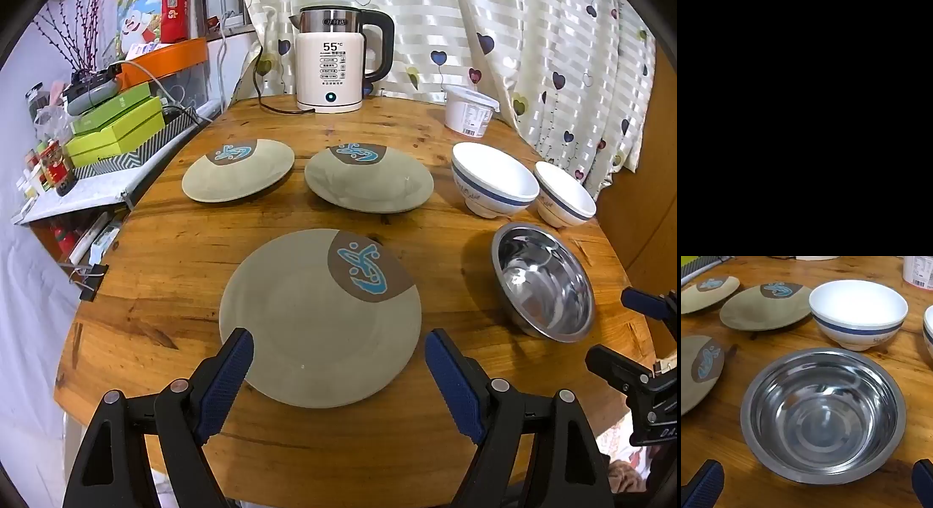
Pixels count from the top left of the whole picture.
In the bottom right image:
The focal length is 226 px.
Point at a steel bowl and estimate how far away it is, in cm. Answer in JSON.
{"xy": [824, 415], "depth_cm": 20.6}
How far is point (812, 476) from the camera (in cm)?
13.4
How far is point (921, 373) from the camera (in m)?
0.241
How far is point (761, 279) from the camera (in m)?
0.420
